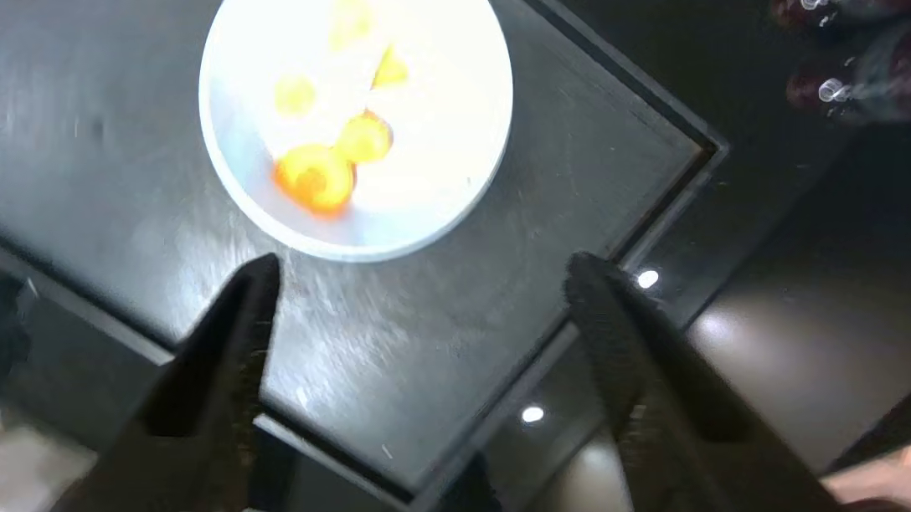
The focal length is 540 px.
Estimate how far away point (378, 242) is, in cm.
22.6
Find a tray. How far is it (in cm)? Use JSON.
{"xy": [56, 157], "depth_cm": 26.1}
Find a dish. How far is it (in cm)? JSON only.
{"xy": [432, 183], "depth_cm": 24.0}
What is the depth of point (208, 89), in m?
0.210
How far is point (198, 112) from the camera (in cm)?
25.6
